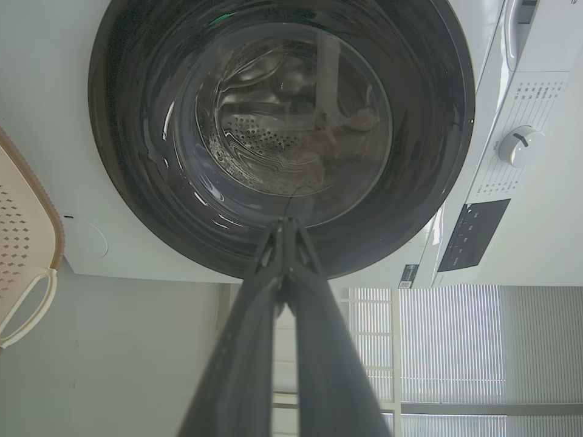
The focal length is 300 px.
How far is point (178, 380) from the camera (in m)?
1.23
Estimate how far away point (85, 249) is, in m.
0.58
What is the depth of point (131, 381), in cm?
90.1
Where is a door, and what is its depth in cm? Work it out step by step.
Position in the image: (135, 151)
Opposite edges: (95, 139), (468, 139)
Span in the image = 468 - 95 = 373 px
True span: about 49.6 cm
Depth = focal length * true span / span in the image = 300 * 49.6 / 373 = 39.9 cm
